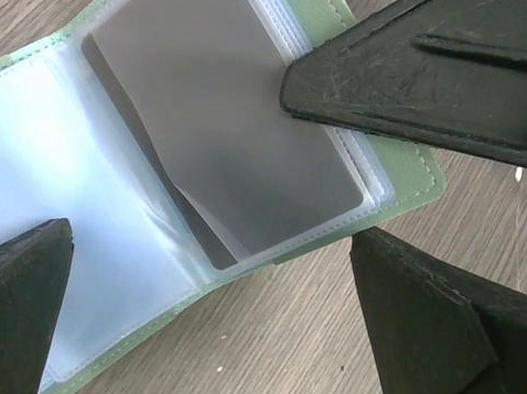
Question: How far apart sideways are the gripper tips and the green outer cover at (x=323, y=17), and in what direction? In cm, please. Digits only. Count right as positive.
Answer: +3

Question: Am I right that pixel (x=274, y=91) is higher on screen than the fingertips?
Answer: yes

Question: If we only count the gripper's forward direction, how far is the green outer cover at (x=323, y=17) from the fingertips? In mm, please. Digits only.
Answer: 31

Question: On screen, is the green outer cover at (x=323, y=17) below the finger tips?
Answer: no

